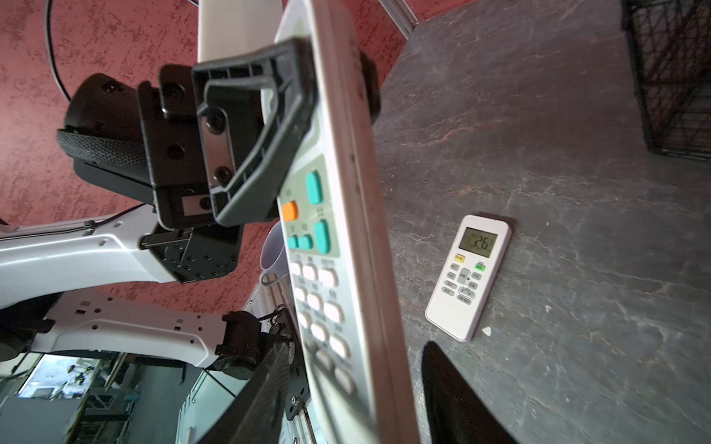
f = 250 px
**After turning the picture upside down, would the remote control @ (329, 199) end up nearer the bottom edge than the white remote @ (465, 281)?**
yes

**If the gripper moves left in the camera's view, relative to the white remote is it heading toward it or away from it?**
away from it

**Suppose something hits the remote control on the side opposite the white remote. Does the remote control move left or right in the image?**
right

